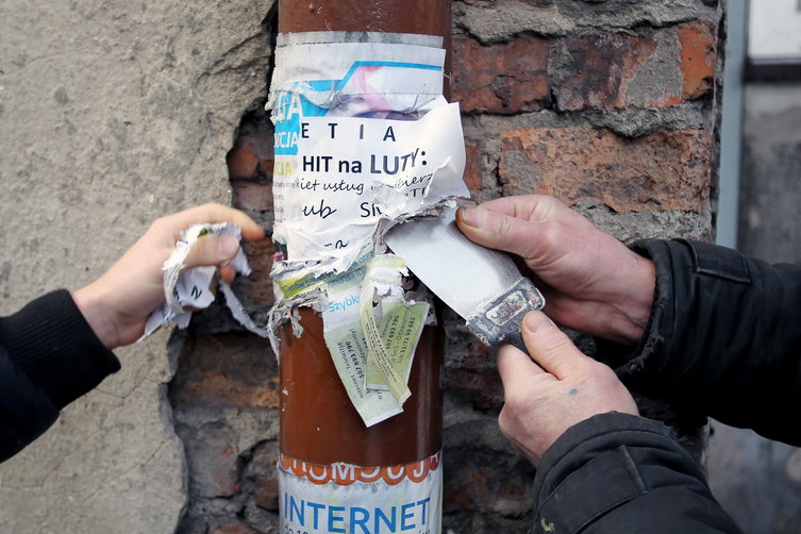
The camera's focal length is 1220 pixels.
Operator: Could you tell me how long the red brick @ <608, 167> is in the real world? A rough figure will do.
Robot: I'd guess 226 mm.
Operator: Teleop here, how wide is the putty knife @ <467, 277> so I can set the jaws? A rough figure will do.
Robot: Best guess: 67 mm.
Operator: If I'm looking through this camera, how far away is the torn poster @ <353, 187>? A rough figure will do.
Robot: It's 1125 mm away.
